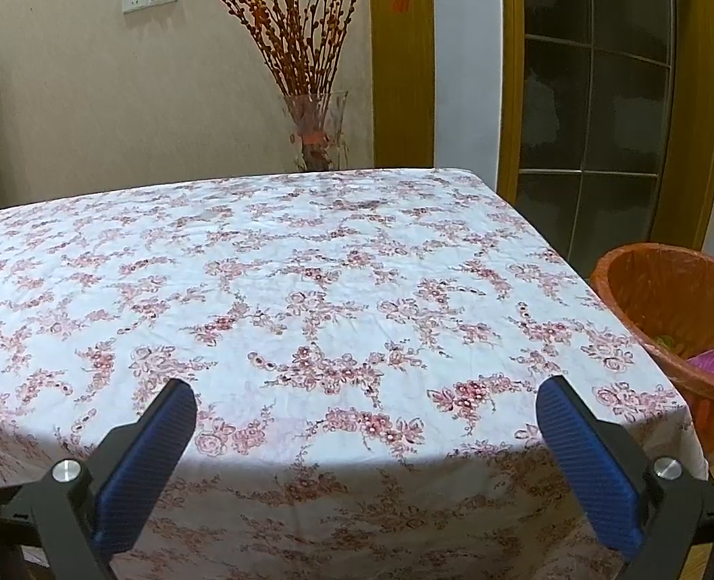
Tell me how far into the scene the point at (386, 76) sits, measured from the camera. 96.1 cm.
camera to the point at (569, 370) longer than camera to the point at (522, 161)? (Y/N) N.
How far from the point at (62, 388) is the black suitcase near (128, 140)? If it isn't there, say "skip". skip
